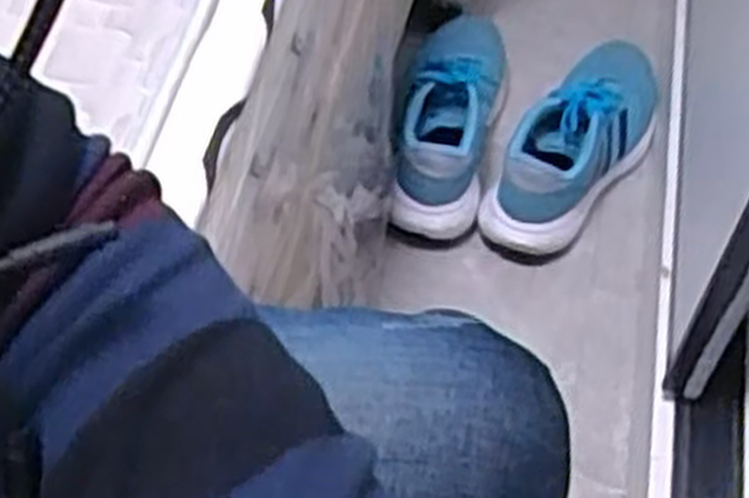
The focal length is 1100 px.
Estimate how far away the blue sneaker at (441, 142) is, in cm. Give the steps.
Edge pixels: (471, 13), (421, 238)
Physical span across the view ≈ 24.5 cm
Span in the image = sqrt((471 - 421)^2 + (238 - 13)^2) = 230 px
Distance = focal length * physical span / span in the image = 1100 * 24.5 / 230 = 117.2 cm
